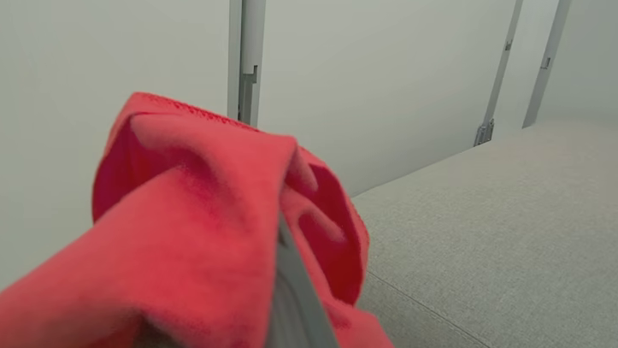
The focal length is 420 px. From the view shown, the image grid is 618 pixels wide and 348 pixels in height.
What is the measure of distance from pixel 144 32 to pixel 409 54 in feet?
2.386

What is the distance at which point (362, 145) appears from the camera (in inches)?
43.39

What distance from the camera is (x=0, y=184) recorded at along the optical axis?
49.6cm

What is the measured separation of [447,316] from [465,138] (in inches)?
46.82

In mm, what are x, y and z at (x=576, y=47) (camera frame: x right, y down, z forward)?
(832, -399, 1408)

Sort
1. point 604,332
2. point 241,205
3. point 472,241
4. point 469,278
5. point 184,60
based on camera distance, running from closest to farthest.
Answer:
point 241,205 < point 604,332 < point 469,278 < point 472,241 < point 184,60

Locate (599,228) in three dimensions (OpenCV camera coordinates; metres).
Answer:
(0.373, 0.070, 0.596)

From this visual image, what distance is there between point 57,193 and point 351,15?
26.11 inches

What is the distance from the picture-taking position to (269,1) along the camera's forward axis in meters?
0.718

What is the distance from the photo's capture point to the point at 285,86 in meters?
0.826

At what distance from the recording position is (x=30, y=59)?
1.544 feet

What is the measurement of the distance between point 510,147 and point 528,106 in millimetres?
812

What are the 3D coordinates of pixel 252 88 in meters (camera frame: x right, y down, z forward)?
(-0.103, -0.159, 0.767)

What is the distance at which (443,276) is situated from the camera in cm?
49.7

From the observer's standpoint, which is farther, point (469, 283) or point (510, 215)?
point (510, 215)

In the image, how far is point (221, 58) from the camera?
68.9cm

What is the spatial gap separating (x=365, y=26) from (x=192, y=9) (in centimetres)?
43.9

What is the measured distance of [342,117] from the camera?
0.997 m

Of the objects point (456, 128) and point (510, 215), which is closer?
point (510, 215)

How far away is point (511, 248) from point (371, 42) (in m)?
0.584

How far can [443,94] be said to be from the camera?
131.1cm

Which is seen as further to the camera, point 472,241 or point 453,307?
point 472,241

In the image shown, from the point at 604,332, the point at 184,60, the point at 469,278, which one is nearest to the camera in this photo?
the point at 604,332
